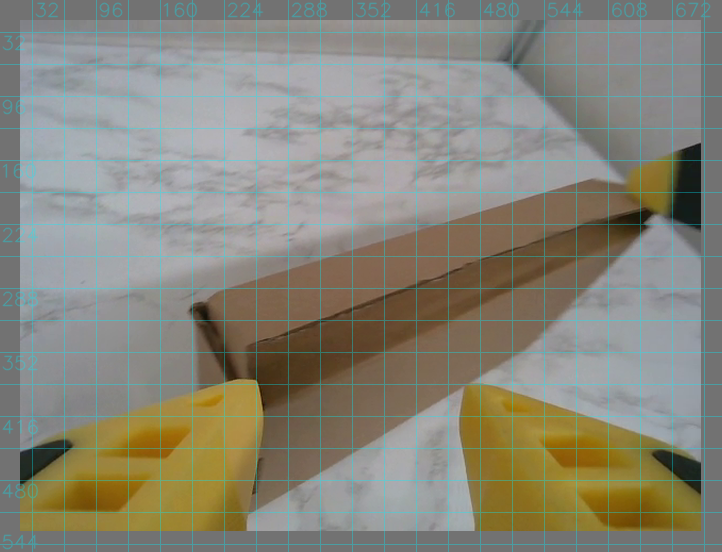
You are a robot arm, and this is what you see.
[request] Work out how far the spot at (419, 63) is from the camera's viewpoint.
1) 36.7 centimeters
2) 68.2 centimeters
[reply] 2
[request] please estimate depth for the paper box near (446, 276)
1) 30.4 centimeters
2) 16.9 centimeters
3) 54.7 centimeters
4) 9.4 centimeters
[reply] 2
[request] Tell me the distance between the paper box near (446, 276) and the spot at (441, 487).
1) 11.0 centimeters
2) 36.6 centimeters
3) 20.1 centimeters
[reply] 3
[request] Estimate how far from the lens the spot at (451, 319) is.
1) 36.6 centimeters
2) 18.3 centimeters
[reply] 2
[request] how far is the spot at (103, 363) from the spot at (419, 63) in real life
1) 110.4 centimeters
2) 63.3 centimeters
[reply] 2
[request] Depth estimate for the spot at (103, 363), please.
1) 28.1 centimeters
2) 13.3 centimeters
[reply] 1
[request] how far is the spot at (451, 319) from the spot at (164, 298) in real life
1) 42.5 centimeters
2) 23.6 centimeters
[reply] 2
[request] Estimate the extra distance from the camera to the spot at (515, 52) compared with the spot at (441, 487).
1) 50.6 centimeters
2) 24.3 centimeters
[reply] 1
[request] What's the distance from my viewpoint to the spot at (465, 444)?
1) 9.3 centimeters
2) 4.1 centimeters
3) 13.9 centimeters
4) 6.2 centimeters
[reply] 1
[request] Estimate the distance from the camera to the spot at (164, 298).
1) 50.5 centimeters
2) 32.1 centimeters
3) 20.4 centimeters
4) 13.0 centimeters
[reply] 2
